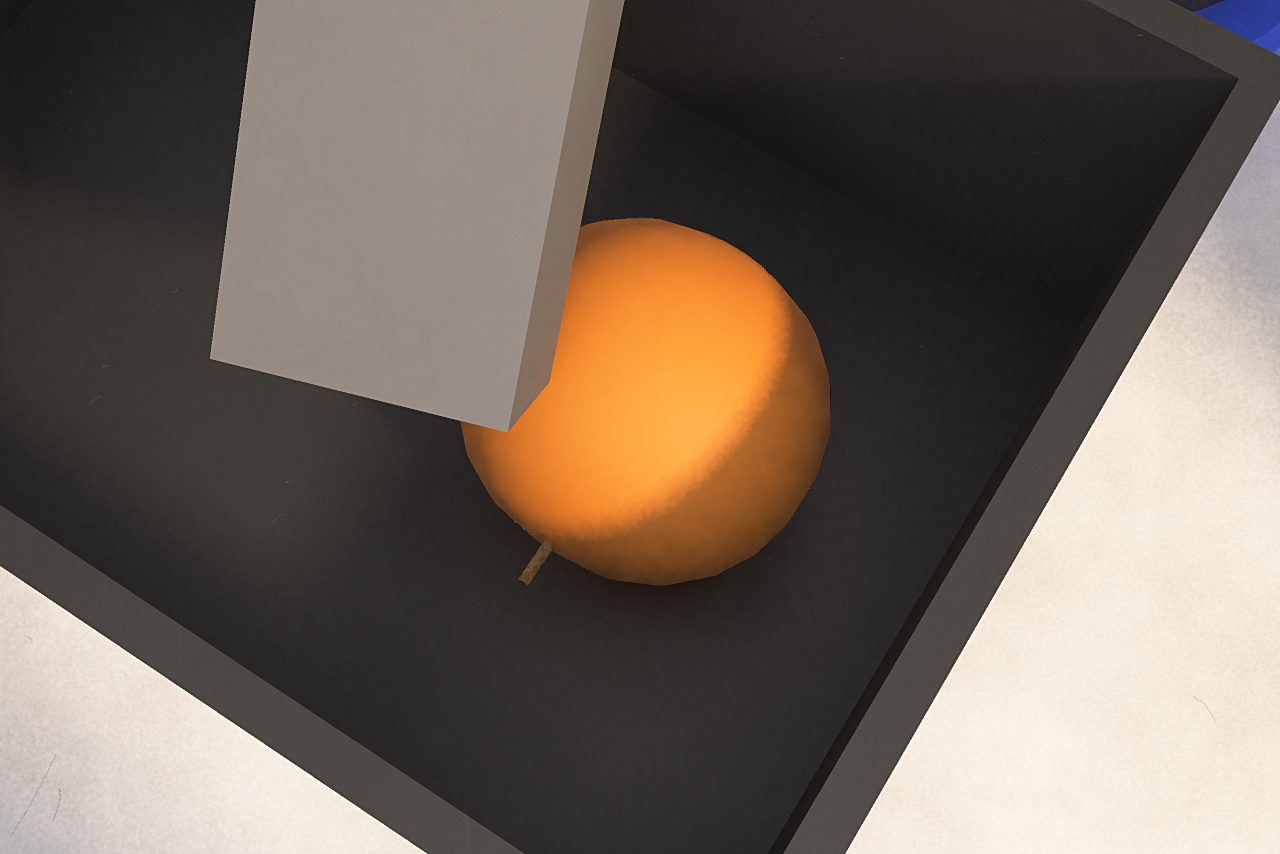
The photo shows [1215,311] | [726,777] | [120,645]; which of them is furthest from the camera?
[1215,311]

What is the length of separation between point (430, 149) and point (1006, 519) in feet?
0.377

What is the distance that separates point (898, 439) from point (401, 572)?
0.409ft

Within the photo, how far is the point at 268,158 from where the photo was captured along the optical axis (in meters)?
0.280

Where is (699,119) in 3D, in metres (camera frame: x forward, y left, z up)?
(0.426, -0.016, 0.081)

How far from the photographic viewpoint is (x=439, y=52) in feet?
0.885

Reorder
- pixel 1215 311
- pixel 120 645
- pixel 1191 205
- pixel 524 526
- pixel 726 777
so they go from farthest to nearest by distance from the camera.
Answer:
pixel 1215 311
pixel 726 777
pixel 524 526
pixel 1191 205
pixel 120 645

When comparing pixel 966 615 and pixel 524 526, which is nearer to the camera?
pixel 966 615

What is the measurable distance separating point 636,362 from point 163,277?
15.6 cm

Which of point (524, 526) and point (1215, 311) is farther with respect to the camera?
point (1215, 311)

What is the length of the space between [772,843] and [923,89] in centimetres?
17.2

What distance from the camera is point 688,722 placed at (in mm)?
374

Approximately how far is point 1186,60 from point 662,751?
0.187 m

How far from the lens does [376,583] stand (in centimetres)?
38.6

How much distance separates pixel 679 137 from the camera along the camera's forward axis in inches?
16.69

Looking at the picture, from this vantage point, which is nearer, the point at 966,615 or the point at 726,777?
the point at 966,615

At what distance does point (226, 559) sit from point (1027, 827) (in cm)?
19.8

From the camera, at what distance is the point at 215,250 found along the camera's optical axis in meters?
0.415

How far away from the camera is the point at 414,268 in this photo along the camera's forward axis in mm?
281

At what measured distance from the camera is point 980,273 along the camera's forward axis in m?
0.410

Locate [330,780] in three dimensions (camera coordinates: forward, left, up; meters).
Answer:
(0.256, 0.049, -0.056)

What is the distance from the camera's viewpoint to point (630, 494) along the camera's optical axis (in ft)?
1.052

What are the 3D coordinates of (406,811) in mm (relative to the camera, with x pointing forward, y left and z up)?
(254, 37, -60)
